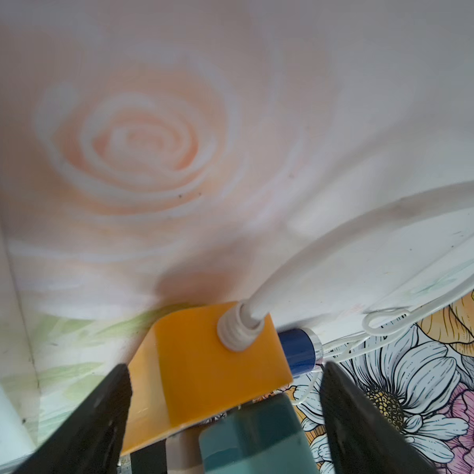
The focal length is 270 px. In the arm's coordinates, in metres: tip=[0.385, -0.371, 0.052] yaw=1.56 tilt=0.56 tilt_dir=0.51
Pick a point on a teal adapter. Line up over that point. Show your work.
Teal adapter: pixel (252, 438)
Where the gripper would land: (222, 355)
Offset right in the image ~ 0.003 m
Offset up in the image ~ -0.018 m
Image right, in the arm's axes = (cos(yaw), sin(yaw)) = (cos(1.56), sin(1.56)) = (0.011, 1.000)
Image up, in the arm's axes = (-sin(yaw), cos(yaw)) = (-1.000, 0.011)
Move = offset right * image right + offset up * image up = 0.003 * (0.011, 1.000) + (-0.018) * (-1.000, 0.011) = (0.018, 0.003) m
New position = tip + move = (0.385, -0.371) + (0.018, 0.003) = (0.403, -0.368) m
Length of the move = sqrt(0.018**2 + 0.003**2) = 0.018 m
Lined up already (within 0.02 m)? 0.018 < 0.02, so yes
